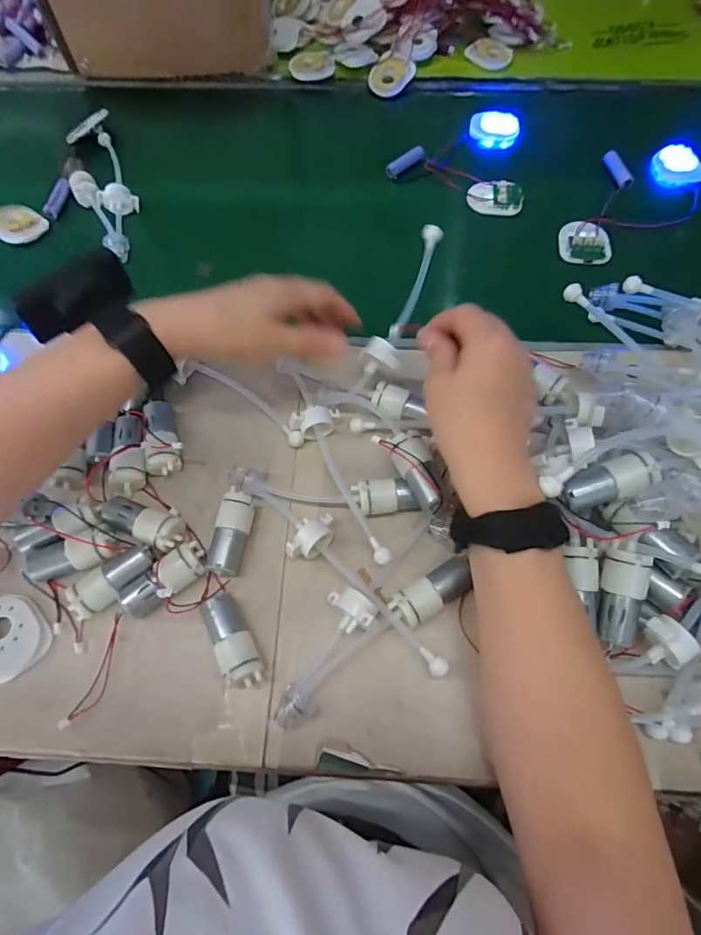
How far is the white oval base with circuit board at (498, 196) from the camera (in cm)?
53.5
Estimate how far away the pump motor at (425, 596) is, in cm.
34.5
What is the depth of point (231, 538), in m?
0.36
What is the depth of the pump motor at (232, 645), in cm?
33.8
